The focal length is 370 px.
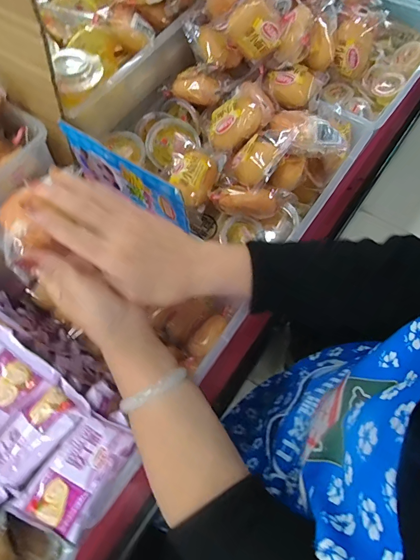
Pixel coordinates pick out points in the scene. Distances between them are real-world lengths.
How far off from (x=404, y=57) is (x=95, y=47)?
461mm

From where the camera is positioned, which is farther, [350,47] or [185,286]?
[350,47]

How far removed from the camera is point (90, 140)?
1.320ft

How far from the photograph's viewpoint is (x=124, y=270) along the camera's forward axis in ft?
1.031

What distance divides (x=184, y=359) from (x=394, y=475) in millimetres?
283

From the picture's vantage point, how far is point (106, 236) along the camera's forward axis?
0.317 m

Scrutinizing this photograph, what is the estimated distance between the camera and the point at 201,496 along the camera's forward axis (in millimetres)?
294

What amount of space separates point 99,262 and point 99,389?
13.1 centimetres

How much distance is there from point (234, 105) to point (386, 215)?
1.474m

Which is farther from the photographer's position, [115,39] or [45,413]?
[115,39]

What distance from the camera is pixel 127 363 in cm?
33.4

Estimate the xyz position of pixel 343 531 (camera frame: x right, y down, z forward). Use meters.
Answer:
(0.093, 0.176, 0.258)

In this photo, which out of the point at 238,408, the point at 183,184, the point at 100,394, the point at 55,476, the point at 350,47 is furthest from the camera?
the point at 238,408

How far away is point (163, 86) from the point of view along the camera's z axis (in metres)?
0.525

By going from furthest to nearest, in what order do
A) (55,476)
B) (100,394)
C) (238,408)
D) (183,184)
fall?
1. (238,408)
2. (183,184)
3. (100,394)
4. (55,476)

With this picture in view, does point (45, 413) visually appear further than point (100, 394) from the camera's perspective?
No

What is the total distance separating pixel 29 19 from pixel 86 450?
40.0 centimetres

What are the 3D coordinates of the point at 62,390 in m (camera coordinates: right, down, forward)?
(-0.137, 0.103, 0.341)

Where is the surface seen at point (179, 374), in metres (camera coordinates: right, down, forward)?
(-0.028, 0.088, 0.344)

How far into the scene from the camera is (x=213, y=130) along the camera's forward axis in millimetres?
478

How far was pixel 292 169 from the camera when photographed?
47.1cm

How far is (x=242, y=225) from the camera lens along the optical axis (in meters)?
0.479

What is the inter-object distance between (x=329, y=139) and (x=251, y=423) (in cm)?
55.5
